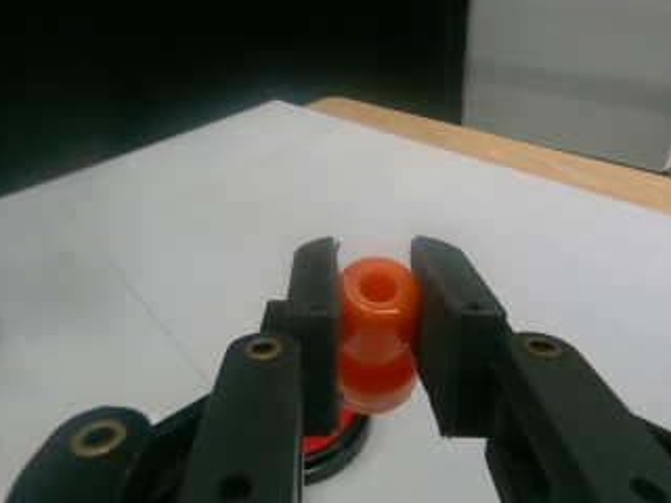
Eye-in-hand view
### which one closer to camera, the orange stamp at (374,332) or the point at (546,93)?
the orange stamp at (374,332)

### which one closer to camera, the point at (388,424) or the point at (443,51)?
the point at (388,424)

### which one closer to camera, the point at (644,283) or the point at (393,392)?
the point at (393,392)

### which one closer to camera, the point at (32,420) or the point at (143,311)?
the point at (32,420)

### Can you measure the orange stamp at (374,332) to the point at (32,420)? A rough figure will do.
22cm

